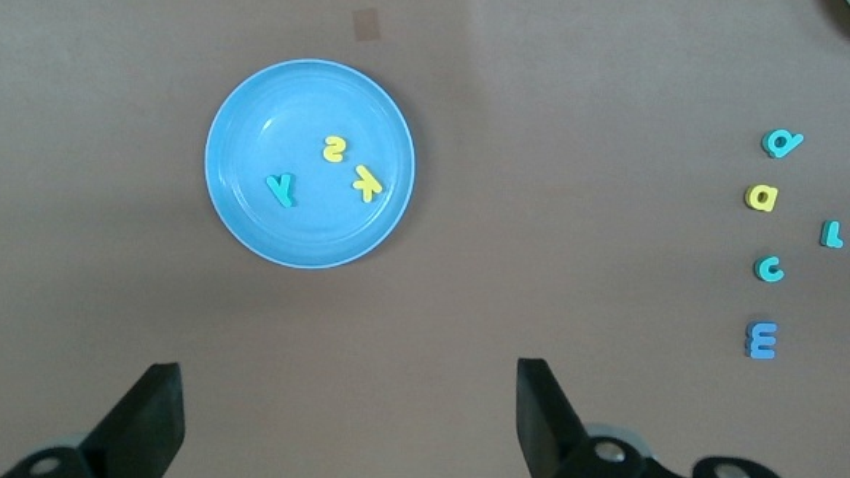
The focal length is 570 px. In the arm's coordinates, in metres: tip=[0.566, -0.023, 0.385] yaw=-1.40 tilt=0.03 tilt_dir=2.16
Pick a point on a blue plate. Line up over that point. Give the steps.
Blue plate: pixel (282, 177)
Going straight down, the gripper lands at: (389, 182)
Error right in the image ~ -0.104 m
Error up in the image ~ 0.007 m
Image right, in the arm's axes = (cos(yaw), sin(yaw)) = (cos(-1.40), sin(-1.40)) = (0.170, -0.985)
Image up, in the arm's axes = (-sin(yaw), cos(yaw)) = (0.985, 0.170)
Move = error right * image right + error up * image up = -0.104 * (0.170, -0.985) + 0.007 * (0.985, 0.170) = (-0.011, 0.104) m
Target = tip + move = (0.566, -0.023) + (-0.011, 0.104) = (0.555, 0.081) m
Distance to move = sqrt((-0.011)**2 + 0.104**2) = 0.105 m
Lined up before the move (within 0.02 m)? 0.105 >= 0.02, so no
